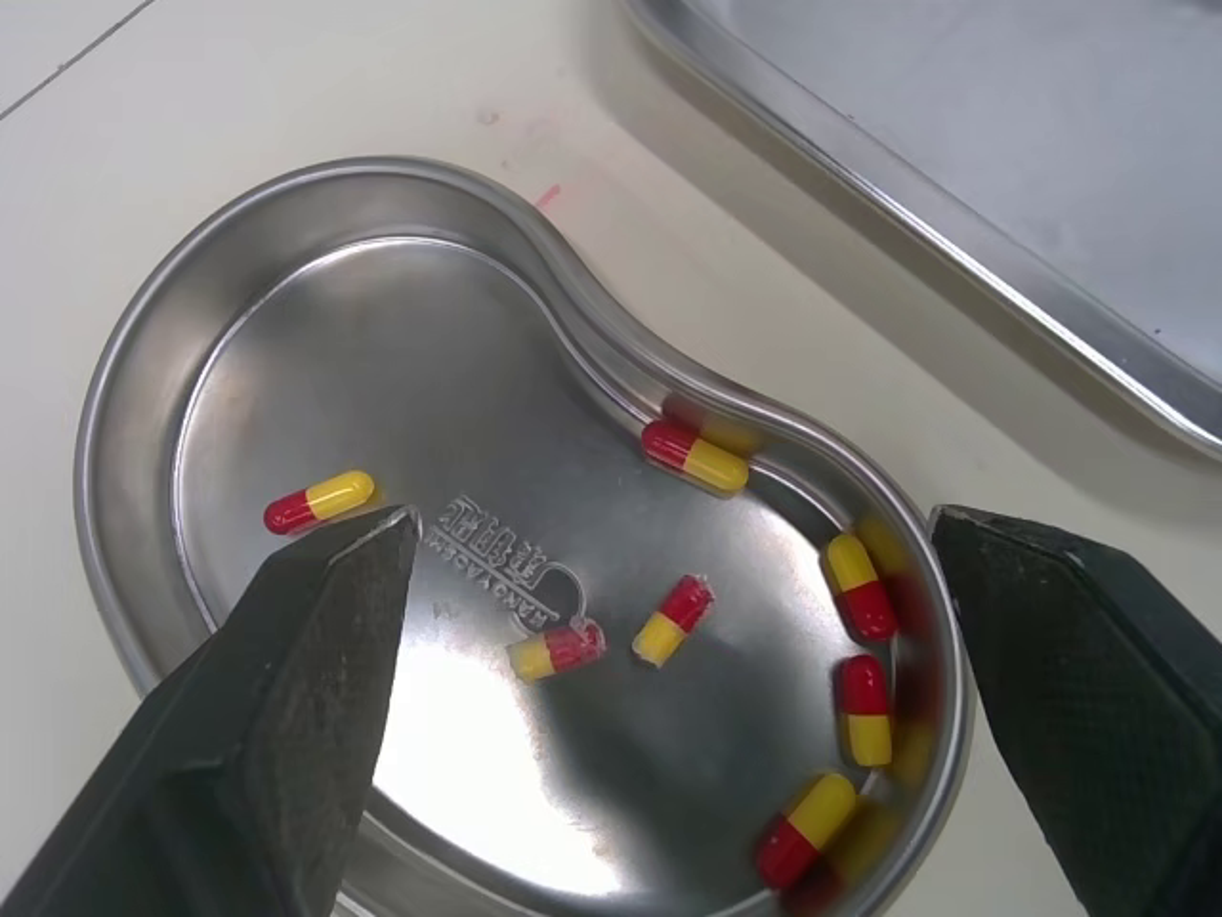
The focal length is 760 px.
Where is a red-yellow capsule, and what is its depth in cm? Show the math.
Location: (346, 491)
Edges: (267, 523), (372, 481)
Size in pixels = sqrt((372 - 267)^2 + (523 - 481)^2) = 113 px
Actual size ≈ 2.3 cm
Distance from the camera = focal length * actual size / size in pixels = 760 * 2.3 / 113 = 15.5 cm
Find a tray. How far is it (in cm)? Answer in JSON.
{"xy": [384, 316], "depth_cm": 16.5}
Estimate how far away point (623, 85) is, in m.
0.18
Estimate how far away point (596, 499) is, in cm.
15.2
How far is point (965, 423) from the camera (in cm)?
15.2
